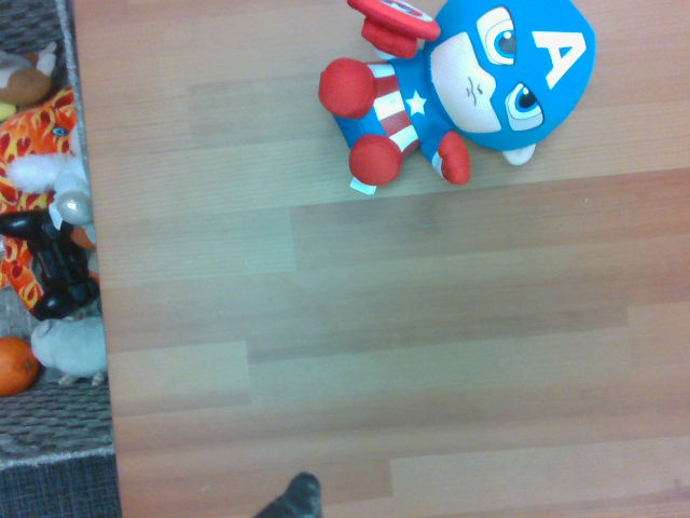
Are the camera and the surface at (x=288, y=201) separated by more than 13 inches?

yes

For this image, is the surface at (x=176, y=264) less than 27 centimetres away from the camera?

no

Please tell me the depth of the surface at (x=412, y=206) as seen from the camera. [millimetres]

425

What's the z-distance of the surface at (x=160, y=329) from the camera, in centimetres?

43.1

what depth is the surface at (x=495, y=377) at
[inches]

16.8

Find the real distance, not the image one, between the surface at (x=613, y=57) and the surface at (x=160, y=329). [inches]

13.3

